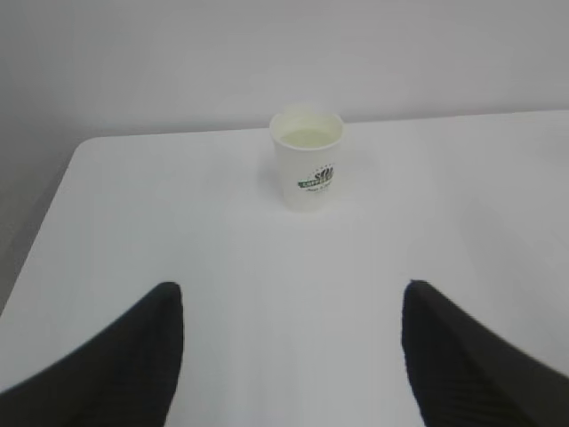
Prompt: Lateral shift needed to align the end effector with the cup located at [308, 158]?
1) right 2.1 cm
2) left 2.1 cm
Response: 1

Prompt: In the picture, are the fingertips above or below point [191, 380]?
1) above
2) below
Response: 1

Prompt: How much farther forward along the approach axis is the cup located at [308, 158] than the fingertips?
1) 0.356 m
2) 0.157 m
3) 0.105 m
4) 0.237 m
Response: 1

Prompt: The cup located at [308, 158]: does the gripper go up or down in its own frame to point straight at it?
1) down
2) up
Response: 1

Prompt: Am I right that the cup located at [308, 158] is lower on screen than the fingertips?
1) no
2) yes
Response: 1

